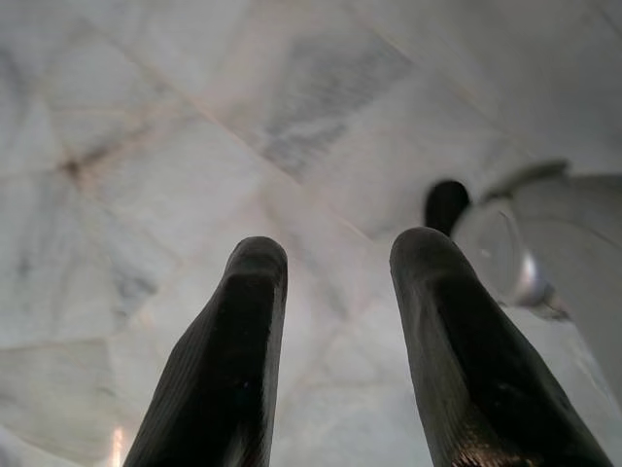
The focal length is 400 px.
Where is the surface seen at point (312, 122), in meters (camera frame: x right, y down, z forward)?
(-0.002, -0.172, 0.614)

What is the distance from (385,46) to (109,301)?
0.634 m

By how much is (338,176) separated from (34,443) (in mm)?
826

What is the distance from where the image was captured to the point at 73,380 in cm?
77.5

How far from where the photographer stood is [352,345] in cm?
65.0

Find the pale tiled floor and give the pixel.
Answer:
[193,146]

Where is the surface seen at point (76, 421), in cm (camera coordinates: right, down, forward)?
(-47.6, 37.7, 79.3)

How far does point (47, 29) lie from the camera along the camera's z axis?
0.731 meters

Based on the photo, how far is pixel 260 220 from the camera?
0.646 metres

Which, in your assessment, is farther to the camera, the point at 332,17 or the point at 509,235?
the point at 332,17

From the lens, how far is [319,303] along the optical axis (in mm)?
649

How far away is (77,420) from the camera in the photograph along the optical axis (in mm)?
792

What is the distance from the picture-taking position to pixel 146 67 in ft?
2.124

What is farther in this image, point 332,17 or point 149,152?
point 149,152

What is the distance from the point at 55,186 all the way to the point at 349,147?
52.5 centimetres

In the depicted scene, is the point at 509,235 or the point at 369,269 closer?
the point at 509,235

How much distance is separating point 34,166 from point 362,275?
2.019ft

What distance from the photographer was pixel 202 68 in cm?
62.8
